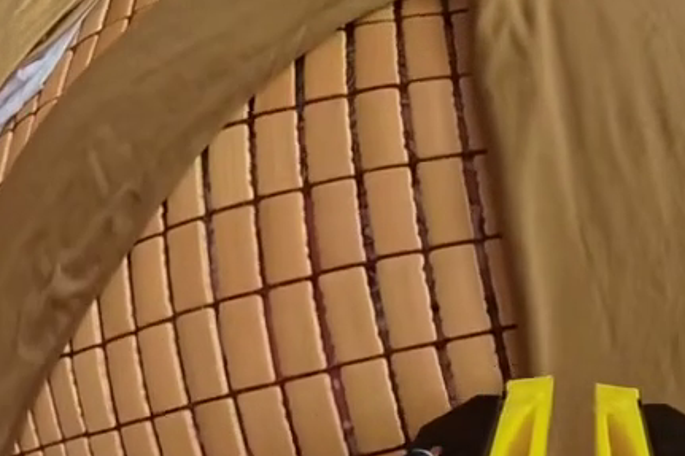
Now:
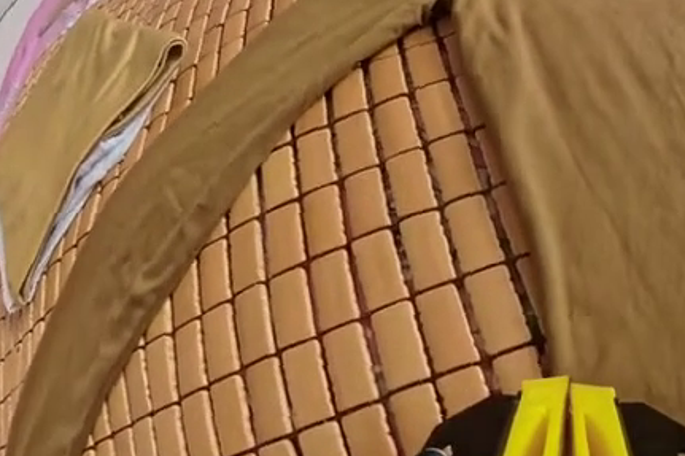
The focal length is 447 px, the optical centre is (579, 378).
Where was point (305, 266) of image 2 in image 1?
[262, 294]
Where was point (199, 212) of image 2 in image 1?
[130, 200]
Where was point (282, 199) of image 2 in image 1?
[232, 199]
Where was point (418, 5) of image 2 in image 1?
out of view
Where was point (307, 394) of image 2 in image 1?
[269, 446]
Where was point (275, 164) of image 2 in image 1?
[227, 147]
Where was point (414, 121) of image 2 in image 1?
[402, 125]
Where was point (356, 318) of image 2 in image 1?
[324, 369]
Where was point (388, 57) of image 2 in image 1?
[380, 24]
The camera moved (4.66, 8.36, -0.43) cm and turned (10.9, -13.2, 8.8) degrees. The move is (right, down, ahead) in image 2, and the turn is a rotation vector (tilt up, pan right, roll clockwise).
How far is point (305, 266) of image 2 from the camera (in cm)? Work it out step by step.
In image 1: (262, 294)
Lens distortion: too large to triangulate
Depth by eye ≈ 22.9 cm
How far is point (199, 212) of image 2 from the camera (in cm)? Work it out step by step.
In image 1: (130, 200)
Lens distortion: too large to triangulate
Depth by eye ≈ 21.5 cm
